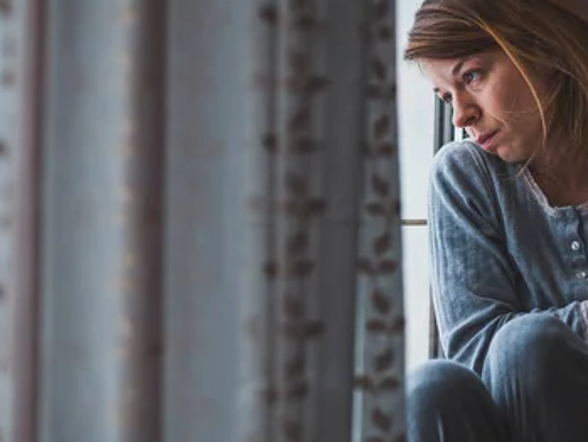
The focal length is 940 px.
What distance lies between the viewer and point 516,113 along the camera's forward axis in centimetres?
142

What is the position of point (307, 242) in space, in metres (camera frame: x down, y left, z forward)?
(0.02, -0.01, 1.00)

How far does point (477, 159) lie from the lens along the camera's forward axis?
1491 millimetres

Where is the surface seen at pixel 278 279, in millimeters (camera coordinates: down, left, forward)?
(61, 16, 992)

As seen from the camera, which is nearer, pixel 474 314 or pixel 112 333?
pixel 112 333

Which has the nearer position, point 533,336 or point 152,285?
point 152,285

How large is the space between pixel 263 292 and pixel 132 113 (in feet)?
0.74

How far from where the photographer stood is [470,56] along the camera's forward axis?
141 cm

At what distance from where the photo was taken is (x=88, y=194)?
0.91 metres

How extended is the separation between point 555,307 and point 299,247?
1.93 feet

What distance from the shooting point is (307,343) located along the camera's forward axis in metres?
1.01

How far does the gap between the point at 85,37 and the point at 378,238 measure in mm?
379

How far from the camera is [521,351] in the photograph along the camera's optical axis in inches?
47.4

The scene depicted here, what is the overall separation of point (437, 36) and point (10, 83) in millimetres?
742

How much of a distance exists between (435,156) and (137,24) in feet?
2.50

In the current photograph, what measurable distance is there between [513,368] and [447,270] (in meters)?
0.26

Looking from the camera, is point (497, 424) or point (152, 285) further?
point (497, 424)

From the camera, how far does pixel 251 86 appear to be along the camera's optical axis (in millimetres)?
976

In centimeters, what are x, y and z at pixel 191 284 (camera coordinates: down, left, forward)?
(6, 10, 96)

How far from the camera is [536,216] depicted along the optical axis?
146 centimetres

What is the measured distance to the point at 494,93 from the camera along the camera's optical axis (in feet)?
4.64

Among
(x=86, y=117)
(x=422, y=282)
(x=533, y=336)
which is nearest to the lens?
(x=86, y=117)

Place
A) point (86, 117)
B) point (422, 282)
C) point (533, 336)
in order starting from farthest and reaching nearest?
point (422, 282) → point (533, 336) → point (86, 117)
